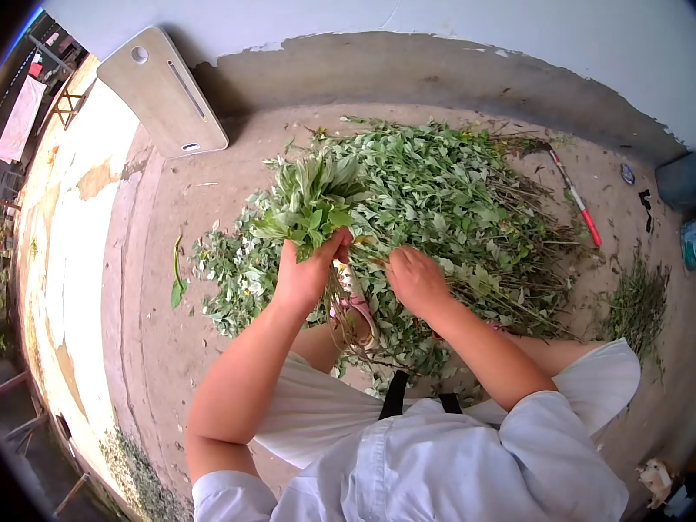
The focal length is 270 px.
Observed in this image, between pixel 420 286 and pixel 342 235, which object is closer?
pixel 342 235

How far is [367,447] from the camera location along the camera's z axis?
0.232 meters

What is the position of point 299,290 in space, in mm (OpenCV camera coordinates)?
(-49, 30, 265)

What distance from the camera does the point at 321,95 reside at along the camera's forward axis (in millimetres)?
777

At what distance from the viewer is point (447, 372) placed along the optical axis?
684 millimetres

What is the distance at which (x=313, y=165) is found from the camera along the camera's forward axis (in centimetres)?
24.3

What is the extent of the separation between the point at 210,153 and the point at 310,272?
922 mm

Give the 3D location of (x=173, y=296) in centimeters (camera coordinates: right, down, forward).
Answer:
(-65.6, 13.6, 84.0)

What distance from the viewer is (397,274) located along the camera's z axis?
0.363 m

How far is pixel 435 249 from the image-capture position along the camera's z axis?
2.083ft

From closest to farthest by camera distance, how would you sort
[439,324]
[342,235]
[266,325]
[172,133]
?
[266,325], [342,235], [439,324], [172,133]

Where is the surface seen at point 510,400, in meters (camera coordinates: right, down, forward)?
(0.224, 0.200, 0.285)

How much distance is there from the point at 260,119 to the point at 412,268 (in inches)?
34.08

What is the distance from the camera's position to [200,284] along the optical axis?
836 millimetres

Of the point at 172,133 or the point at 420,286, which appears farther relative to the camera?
the point at 172,133

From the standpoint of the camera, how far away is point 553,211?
0.671 m

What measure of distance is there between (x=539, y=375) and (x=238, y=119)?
116.8 centimetres

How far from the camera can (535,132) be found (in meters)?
0.699

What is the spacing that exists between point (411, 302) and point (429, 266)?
0.058 meters

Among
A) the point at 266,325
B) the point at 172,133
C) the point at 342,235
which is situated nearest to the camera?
the point at 266,325

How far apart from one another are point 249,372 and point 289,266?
119 millimetres

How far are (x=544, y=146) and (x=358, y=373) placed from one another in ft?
3.235

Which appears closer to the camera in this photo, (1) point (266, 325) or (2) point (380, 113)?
(1) point (266, 325)
